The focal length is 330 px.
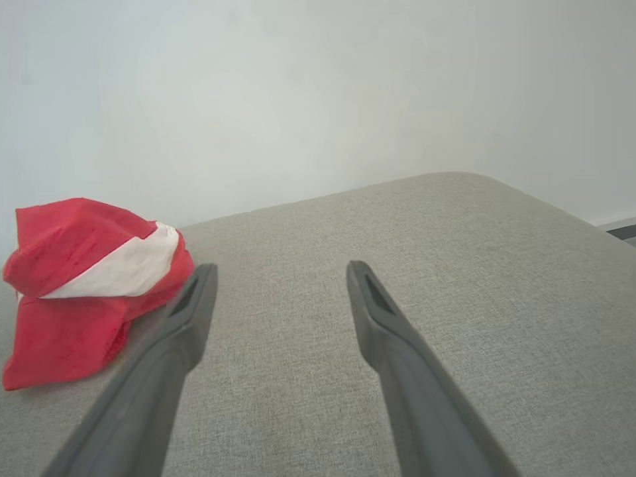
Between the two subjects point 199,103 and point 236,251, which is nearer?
point 236,251

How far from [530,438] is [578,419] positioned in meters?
0.029

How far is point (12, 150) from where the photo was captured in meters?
0.536

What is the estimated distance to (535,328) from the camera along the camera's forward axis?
0.220 m

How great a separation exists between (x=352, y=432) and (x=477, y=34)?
66.4 cm

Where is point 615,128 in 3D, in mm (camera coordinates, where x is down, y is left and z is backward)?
(-227, -615, -703)

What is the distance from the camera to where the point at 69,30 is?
490 mm

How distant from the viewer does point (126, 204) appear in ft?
1.994

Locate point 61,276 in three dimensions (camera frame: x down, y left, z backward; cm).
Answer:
(2.3, 16.0, -18.8)

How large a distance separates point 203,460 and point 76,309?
139mm

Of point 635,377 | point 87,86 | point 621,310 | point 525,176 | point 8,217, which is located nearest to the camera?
point 635,377

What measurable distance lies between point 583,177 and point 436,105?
1.294 ft

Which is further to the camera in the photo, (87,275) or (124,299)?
(124,299)

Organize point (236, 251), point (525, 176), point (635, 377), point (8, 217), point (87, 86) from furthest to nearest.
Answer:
1. point (525, 176)
2. point (8, 217)
3. point (87, 86)
4. point (236, 251)
5. point (635, 377)

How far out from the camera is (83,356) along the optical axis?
212 millimetres

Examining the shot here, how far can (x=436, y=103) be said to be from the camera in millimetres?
629

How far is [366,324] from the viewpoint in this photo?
0.087 m

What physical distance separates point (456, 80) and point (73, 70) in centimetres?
65.4

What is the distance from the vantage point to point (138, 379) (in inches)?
2.53

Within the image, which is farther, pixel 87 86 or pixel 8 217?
pixel 8 217

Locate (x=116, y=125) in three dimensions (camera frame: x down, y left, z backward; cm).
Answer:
(-19.9, 35.1, -55.4)

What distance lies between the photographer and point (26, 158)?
546 mm

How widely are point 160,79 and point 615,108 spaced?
0.871 m
